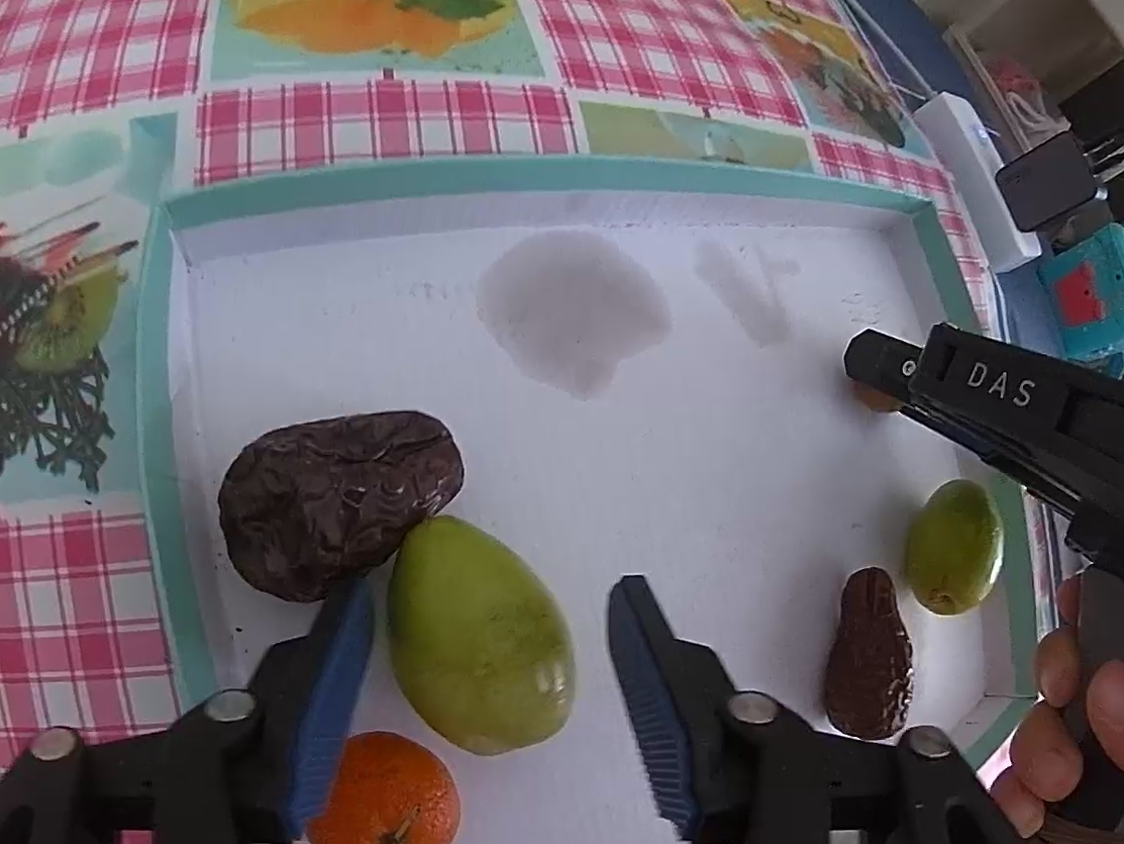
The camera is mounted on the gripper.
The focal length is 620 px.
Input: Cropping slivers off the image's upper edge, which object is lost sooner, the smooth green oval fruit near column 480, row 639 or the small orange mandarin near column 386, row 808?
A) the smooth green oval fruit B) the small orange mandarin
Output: A
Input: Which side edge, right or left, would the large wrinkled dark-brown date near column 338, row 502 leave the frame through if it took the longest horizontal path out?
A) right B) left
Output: A
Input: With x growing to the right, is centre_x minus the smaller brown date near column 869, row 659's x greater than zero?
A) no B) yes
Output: A
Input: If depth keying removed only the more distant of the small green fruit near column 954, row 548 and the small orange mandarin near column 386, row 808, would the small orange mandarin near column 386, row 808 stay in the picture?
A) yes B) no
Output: A
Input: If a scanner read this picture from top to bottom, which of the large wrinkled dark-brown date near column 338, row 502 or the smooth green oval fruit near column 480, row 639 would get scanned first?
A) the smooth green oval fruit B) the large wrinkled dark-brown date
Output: B
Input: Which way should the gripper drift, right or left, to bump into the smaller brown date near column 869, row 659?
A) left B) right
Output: B
